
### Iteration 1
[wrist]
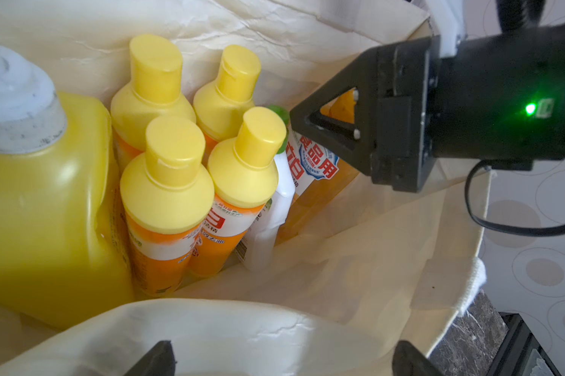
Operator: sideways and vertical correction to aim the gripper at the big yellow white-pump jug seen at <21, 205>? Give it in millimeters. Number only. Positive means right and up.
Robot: -114, +40

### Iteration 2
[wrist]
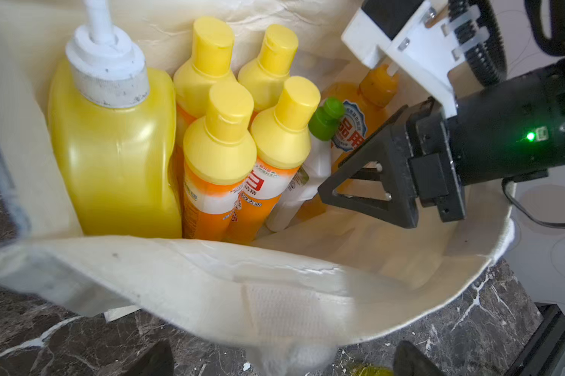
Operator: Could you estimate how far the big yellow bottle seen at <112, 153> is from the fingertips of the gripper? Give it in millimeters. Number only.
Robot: 136
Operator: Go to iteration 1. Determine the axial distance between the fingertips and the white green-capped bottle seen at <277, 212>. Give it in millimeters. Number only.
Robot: 173
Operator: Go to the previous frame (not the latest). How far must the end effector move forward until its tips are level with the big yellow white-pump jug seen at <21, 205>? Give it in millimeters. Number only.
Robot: 38
